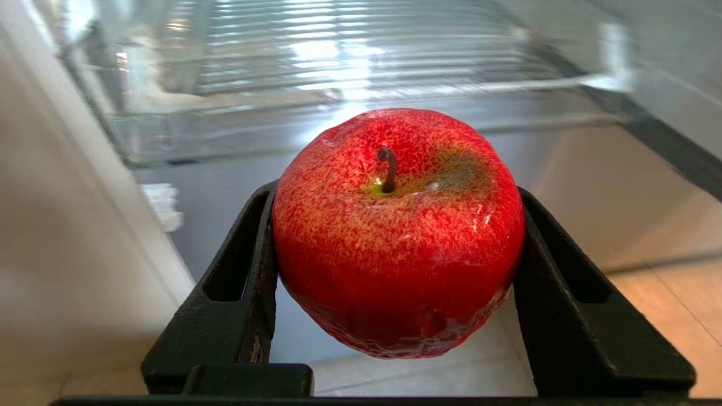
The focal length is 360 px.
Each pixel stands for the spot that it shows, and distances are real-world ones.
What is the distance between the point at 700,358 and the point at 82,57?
1.508 metres

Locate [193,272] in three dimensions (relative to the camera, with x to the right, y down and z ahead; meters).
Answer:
(-0.282, 0.116, 0.605)

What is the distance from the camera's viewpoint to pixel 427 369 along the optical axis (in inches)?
38.43

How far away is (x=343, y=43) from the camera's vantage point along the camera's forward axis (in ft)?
1.539

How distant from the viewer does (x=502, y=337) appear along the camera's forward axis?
1.041 meters

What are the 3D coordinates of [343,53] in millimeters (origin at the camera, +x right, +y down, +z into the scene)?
(-24, -194, 469)

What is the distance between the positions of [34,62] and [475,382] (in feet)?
3.542

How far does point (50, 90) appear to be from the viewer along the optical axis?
44.7 cm

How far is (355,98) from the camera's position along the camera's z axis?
0.450 meters

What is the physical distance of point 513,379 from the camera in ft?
3.150

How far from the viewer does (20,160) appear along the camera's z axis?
19.66 inches

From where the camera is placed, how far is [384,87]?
46.0 centimetres

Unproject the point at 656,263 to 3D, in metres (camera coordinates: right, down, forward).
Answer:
(0.980, 0.201, 1.188)

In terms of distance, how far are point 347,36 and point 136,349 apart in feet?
3.028

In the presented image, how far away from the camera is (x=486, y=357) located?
100.2 centimetres
